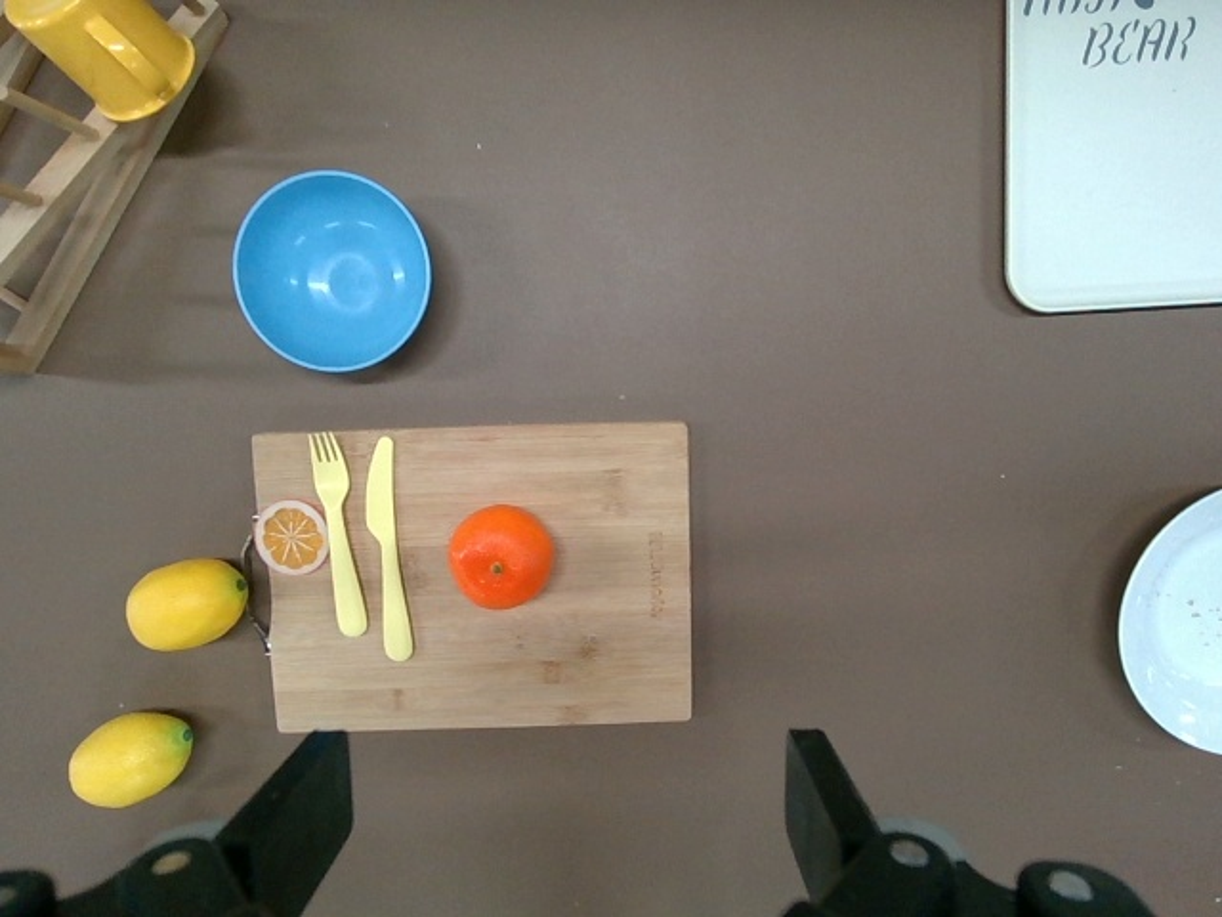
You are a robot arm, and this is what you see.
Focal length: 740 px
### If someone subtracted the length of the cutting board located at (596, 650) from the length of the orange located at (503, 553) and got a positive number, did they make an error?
yes

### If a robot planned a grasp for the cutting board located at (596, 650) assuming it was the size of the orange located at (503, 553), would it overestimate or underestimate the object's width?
underestimate

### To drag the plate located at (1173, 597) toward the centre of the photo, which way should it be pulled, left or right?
left

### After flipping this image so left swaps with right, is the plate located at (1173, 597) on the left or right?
left

